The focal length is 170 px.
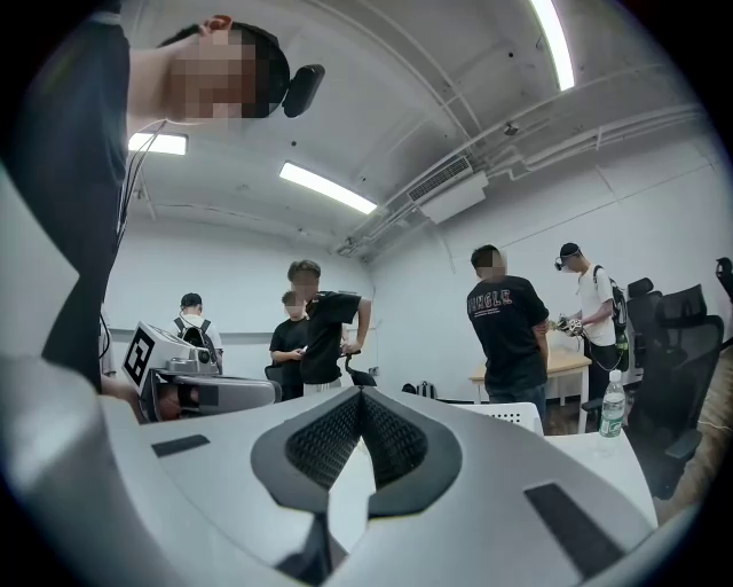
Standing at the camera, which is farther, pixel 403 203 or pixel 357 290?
pixel 357 290

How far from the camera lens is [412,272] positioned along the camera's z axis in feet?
10.53

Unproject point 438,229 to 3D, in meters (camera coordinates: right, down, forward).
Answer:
(1.319, -1.261, 2.848)

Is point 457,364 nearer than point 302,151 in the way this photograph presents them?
No

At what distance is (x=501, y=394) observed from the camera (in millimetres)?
773

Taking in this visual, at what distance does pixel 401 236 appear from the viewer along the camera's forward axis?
3.31 metres

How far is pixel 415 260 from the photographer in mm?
3180

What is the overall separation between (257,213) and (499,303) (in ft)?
9.49

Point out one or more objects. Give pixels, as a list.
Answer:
- clear bottle (612, 419)

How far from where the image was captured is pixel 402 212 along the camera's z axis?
8.909 feet

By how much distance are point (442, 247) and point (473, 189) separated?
1.07 m

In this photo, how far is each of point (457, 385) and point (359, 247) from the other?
3115 millimetres

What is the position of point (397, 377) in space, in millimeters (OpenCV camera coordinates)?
(662, 1544, 3239)

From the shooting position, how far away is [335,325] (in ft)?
3.75

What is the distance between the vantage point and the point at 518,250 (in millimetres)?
1892

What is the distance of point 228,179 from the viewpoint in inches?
64.38

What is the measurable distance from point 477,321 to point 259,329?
2523 millimetres

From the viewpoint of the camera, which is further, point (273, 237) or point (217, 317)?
point (273, 237)
